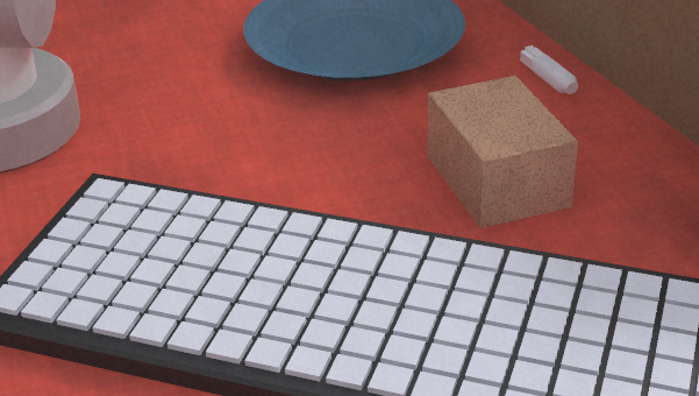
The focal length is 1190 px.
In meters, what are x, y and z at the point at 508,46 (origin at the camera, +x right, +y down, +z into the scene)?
(0.106, -0.101, 0.796)

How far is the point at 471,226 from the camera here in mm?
633

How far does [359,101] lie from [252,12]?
0.383 feet

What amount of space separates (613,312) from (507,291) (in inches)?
1.93

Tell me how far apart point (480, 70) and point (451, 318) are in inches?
10.42

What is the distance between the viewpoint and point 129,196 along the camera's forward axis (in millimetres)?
635

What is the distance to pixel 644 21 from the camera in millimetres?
704

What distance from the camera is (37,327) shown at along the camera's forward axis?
554 mm

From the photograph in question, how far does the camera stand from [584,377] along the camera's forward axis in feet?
1.68

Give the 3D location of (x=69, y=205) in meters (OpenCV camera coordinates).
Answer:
(-0.149, 0.004, 0.634)

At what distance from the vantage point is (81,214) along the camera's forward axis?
62.2cm

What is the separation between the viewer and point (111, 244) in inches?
23.66

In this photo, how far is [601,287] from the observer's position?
56.3 centimetres
